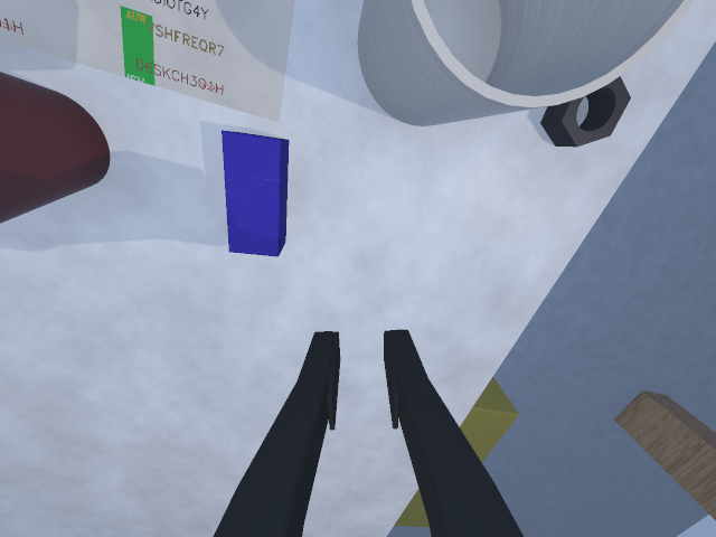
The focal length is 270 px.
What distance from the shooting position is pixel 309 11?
0.158m

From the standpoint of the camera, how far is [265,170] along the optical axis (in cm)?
16.1

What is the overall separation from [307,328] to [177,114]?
0.611 ft

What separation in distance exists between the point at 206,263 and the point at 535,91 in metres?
0.233

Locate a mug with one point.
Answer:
(501,52)

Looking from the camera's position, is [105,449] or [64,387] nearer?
[64,387]

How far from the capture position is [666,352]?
162.7 cm

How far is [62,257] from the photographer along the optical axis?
207 mm

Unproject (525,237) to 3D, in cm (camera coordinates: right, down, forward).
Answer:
(14.2, -2.6, 23.0)

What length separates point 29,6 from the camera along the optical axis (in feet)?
0.484

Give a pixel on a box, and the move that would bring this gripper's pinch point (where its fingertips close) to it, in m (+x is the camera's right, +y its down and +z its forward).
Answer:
(255, 192), offset (-0.065, -0.080, 0.048)

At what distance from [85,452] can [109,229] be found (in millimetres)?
278

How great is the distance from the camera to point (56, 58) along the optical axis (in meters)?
0.158

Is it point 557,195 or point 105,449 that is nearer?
point 557,195

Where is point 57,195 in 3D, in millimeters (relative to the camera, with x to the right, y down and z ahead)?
(-168, -41, 151)

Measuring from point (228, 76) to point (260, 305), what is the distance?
0.167 meters

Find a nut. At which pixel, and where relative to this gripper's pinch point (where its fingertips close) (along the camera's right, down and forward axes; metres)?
(594, 121), offset (0.161, -0.134, 0.067)

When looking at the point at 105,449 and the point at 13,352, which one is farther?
the point at 105,449

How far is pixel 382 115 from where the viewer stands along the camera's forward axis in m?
0.183

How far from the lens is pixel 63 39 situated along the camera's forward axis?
0.154 metres
